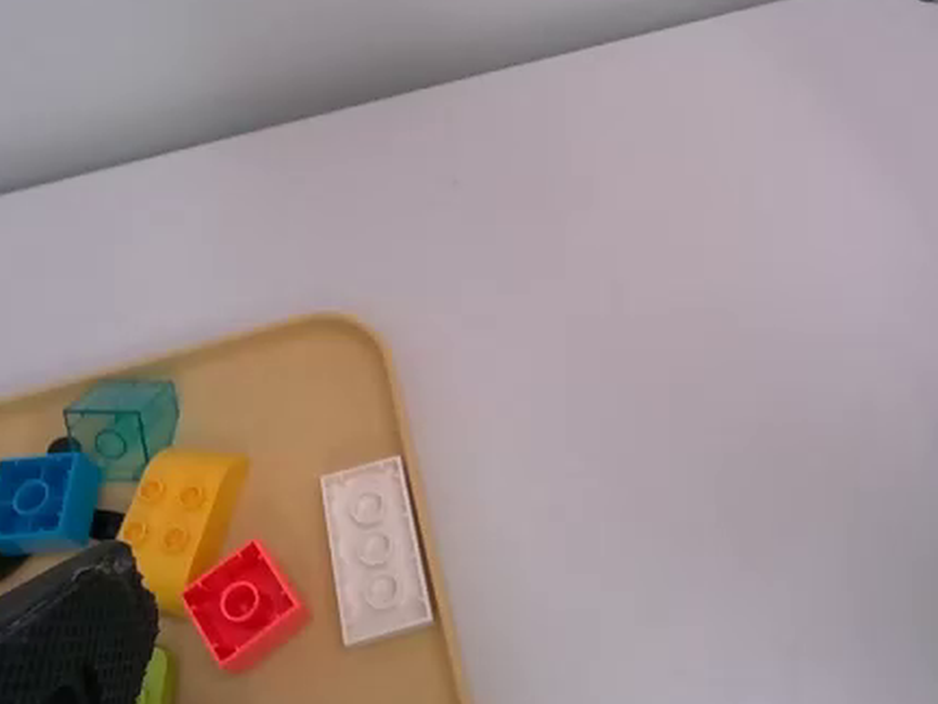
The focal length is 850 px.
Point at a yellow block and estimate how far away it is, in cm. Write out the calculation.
Position in the image: (187, 494)
Edges: (127, 510), (222, 540)
Span in pixels = sqrt((222 - 127)^2 + (540 - 510)^2) = 100 px
Real span ≈ 3.7 cm
Distance = focal length * real span / span in pixels = 850 * 3.7 / 100 = 31.4 cm
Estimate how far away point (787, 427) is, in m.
0.35
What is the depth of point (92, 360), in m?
0.38
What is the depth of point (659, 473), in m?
0.34
